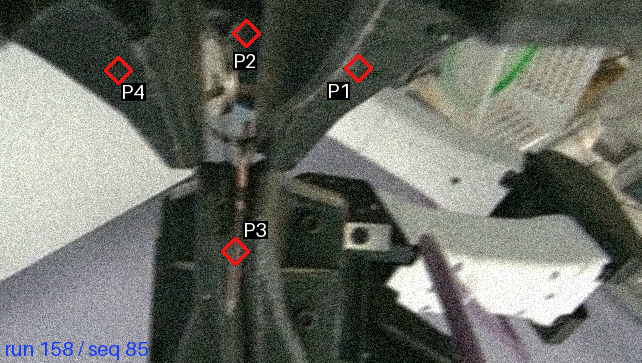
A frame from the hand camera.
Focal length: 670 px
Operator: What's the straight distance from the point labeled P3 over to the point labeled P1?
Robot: 7.2 centimeters
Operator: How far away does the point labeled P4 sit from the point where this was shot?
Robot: 8.5 centimeters
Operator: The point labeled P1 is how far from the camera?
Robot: 9.0 centimeters
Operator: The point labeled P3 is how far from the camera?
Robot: 15.1 centimeters
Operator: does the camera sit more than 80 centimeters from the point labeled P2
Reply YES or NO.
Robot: NO
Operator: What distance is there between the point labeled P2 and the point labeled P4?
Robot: 49.0 centimeters
